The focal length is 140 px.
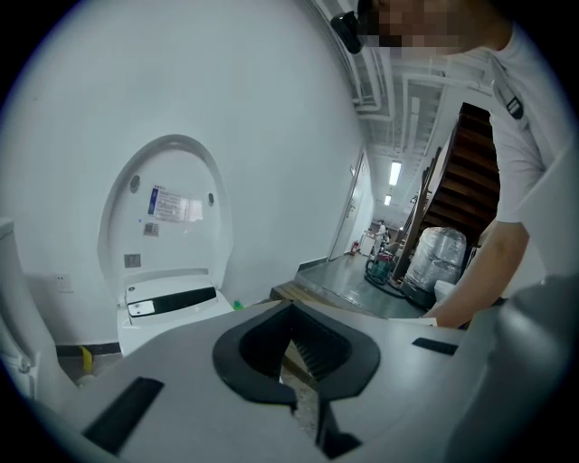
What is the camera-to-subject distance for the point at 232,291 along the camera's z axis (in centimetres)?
82.3

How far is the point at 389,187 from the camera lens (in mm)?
3840

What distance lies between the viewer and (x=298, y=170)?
963mm

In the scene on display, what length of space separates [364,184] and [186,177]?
3.117m

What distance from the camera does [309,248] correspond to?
155.1 centimetres

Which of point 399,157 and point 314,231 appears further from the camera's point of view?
point 399,157

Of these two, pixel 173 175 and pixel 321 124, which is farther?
pixel 321 124

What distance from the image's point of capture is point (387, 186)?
385.5cm

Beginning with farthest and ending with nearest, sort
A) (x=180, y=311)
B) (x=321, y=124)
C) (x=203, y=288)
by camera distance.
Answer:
1. (x=321, y=124)
2. (x=203, y=288)
3. (x=180, y=311)

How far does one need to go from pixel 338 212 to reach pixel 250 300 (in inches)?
65.23

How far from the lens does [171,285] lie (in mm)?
363

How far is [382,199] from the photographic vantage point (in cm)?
478.0

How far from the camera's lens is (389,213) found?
14.535ft

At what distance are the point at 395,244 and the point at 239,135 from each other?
4349 millimetres

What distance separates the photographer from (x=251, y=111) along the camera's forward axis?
53.0 cm

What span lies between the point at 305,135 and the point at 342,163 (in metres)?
0.869

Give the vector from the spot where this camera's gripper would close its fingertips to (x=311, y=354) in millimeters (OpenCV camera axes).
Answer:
(6, 28, -38)

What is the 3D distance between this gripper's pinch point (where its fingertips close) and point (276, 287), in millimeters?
1226

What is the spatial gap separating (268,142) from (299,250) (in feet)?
3.259

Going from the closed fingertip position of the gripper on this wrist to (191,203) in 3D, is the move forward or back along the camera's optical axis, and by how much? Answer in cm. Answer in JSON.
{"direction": "forward", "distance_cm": 31.3}

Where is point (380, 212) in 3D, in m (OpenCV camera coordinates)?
(3.386, -0.738, 4.601)

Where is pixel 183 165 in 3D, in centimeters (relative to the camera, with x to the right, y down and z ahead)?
(-37.5, -23.2, 37.5)

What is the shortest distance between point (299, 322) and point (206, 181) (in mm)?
559

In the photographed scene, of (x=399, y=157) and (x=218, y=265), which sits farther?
(x=399, y=157)

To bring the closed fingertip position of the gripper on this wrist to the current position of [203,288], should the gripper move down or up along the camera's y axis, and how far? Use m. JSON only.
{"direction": "down", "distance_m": 0.157}

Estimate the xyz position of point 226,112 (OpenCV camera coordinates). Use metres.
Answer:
(-0.282, -0.528, 0.452)

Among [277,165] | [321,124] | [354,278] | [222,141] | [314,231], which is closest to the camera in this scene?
[222,141]
